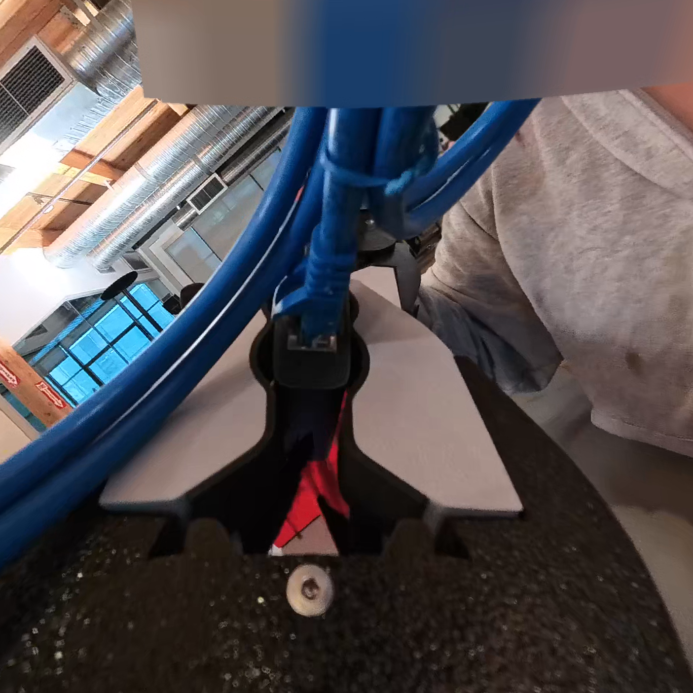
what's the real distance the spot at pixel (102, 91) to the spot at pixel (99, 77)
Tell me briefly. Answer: Looks like 9.6cm.
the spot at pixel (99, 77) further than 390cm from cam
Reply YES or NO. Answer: NO
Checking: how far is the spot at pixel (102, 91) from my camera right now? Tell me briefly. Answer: Somewhere near 224.0cm.
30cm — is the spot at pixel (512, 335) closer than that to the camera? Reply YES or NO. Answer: NO
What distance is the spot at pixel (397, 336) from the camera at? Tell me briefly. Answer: 10.2cm.
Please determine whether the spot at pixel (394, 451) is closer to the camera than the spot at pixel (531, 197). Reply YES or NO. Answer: YES
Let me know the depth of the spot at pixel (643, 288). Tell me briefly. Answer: Roughly 26.5cm from the viewpoint.
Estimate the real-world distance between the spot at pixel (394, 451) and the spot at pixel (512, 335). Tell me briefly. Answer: Roughly 37.6cm.
